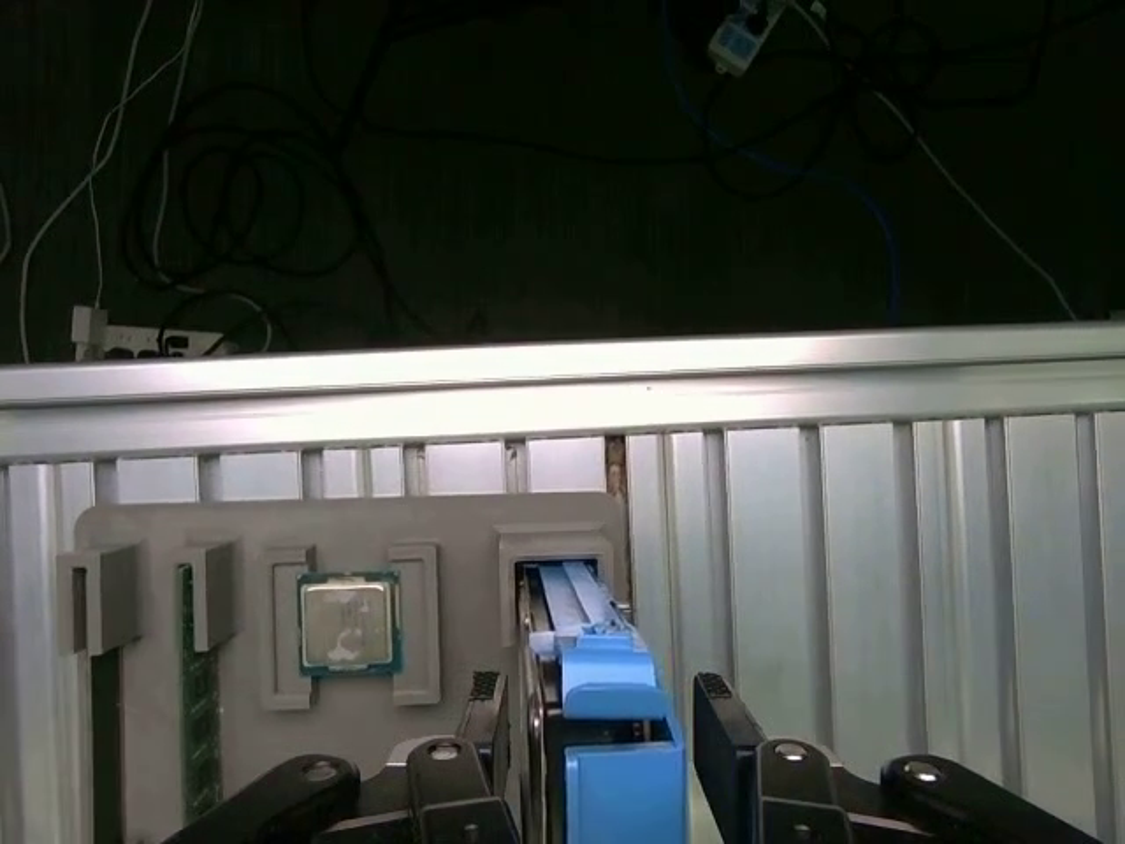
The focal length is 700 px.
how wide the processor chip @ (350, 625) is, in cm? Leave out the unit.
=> 3.7
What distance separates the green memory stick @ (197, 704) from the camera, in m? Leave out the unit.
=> 0.244
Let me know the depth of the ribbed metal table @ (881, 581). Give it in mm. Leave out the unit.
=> 283
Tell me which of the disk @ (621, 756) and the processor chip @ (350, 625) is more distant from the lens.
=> processor chip
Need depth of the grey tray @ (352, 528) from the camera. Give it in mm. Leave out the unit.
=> 263
